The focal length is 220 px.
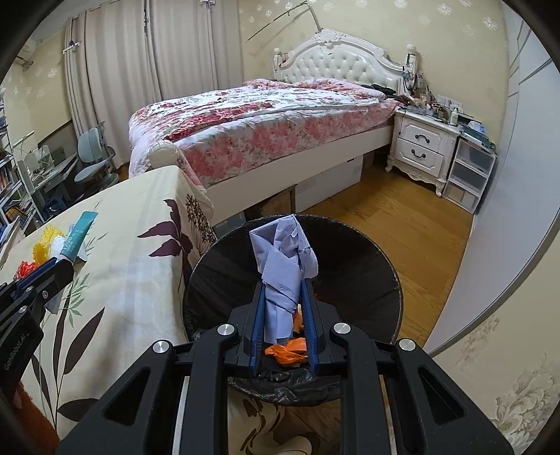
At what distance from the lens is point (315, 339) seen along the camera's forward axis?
0.244ft

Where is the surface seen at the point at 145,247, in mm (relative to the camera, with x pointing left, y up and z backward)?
(161, -14, -214)

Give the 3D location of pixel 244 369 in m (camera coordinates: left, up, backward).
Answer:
(0.013, -0.046, -0.063)

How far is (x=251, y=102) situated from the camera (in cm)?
89.3

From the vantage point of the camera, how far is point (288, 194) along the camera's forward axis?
3.668ft

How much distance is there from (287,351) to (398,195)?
1.478 metres

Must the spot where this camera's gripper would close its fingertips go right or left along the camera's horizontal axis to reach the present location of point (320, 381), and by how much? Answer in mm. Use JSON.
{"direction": "right", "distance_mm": 40}

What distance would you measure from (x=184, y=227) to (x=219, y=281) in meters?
0.098

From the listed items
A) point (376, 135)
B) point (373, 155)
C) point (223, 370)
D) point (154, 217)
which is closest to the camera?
point (223, 370)

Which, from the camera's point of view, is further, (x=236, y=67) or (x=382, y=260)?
(x=236, y=67)

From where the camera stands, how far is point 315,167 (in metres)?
1.082

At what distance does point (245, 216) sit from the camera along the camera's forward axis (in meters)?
1.030

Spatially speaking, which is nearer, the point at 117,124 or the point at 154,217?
the point at 154,217

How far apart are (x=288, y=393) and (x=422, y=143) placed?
173.1cm

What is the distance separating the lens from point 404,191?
1.427 meters

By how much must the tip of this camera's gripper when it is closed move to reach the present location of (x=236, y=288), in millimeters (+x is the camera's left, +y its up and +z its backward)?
(72, -44, -184)

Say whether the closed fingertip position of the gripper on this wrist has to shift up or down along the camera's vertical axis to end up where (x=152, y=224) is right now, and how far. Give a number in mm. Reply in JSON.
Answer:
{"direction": "up", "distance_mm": 51}

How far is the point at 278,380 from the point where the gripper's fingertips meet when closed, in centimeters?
13.7

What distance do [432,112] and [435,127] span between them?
27.7 centimetres

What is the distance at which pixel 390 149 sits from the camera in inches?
59.86

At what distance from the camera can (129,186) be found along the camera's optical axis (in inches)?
13.34

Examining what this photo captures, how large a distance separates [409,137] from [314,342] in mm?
1762

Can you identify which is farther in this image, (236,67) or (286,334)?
(236,67)

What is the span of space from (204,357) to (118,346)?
0.474ft

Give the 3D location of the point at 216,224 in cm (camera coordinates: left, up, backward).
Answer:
(28.5, 4.8, -89.5)

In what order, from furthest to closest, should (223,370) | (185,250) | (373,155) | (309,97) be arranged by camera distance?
1. (373,155)
2. (309,97)
3. (185,250)
4. (223,370)

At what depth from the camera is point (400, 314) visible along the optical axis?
20.3cm
